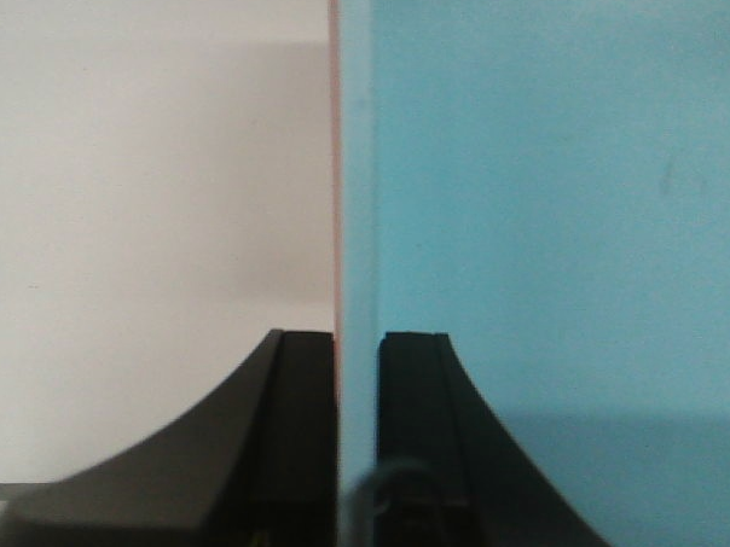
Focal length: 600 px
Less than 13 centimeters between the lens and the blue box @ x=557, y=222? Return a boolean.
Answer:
false
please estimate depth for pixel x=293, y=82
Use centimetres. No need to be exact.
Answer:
27 centimeters
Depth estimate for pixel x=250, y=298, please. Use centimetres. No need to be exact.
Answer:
28 centimeters
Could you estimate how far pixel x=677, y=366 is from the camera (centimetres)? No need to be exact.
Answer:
19 centimeters
